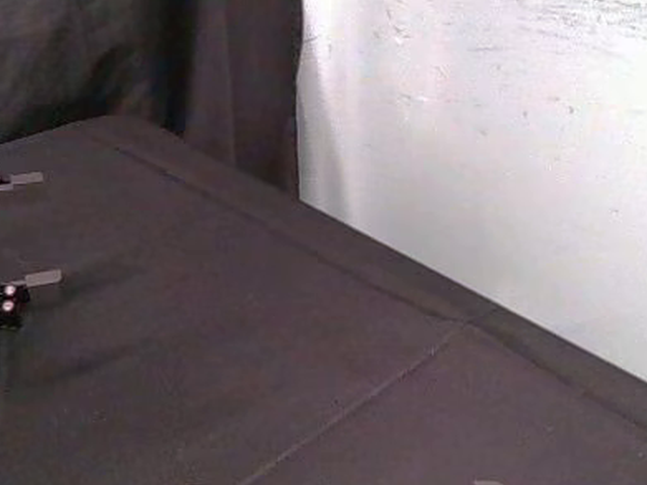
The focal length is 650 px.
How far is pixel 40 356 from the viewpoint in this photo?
438mm

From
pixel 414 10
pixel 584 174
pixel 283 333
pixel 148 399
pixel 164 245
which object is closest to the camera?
pixel 148 399

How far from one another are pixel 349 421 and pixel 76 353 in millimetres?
198

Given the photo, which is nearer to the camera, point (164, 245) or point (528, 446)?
point (528, 446)

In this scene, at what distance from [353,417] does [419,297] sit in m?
0.130

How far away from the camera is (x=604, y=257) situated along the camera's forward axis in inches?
27.26

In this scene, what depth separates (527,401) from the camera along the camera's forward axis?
0.390 metres

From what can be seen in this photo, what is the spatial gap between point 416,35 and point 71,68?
15.81 inches

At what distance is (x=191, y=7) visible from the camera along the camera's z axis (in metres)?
0.801

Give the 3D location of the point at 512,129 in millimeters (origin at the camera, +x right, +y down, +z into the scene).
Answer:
(205, -121, 731)

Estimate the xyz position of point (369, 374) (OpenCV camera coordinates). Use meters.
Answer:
(0.030, 0.085, 0.415)

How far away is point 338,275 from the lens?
0.510 meters

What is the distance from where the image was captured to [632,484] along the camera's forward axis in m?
0.336

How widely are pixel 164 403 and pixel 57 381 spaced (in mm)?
79

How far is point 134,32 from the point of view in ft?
2.529

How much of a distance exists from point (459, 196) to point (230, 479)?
1.834ft

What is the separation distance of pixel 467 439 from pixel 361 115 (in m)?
0.618

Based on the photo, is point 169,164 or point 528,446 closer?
point 528,446

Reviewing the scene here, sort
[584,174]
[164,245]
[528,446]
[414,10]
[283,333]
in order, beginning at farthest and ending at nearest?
[414,10]
[584,174]
[164,245]
[283,333]
[528,446]

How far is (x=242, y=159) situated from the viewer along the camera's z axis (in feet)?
2.935

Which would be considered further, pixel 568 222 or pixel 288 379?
pixel 568 222

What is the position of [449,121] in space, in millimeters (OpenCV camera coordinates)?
(149, -142, 798)

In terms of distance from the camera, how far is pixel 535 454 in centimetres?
35.5
